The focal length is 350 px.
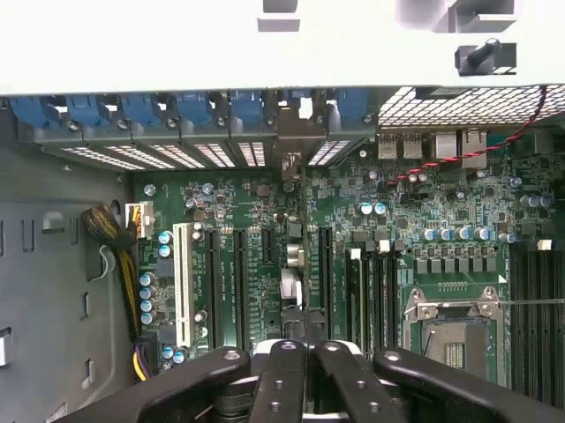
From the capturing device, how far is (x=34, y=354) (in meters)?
0.15

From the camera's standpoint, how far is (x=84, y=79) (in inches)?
4.01

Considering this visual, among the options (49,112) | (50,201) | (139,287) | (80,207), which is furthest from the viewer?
(139,287)

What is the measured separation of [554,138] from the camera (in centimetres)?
23.4

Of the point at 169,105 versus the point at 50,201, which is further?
the point at 50,201

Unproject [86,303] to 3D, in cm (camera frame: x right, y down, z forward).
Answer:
(-11.0, 5.0, 19.4)

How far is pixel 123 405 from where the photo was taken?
7.7 cm

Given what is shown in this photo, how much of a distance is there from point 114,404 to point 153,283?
0.587 feet

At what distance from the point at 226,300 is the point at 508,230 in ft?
0.71

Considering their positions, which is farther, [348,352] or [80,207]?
[80,207]

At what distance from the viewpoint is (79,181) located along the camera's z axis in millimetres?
189

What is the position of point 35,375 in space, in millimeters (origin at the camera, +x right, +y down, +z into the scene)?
(-109, 71, 152)

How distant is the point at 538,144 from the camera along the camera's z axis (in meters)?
0.23

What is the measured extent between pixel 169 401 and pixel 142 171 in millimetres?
197

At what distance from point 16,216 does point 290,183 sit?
0.528 ft

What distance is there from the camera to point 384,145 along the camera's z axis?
23.9 cm

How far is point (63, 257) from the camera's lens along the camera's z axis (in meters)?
0.17

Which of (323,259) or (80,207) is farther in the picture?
(323,259)

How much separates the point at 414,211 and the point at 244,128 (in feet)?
0.53

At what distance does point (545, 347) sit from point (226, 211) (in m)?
0.26

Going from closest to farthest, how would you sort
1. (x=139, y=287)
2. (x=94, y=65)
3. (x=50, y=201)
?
(x=94, y=65), (x=50, y=201), (x=139, y=287)

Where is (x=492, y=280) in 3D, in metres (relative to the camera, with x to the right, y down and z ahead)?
(0.158, 0.049, 0.258)

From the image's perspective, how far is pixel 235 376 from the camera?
0.10m
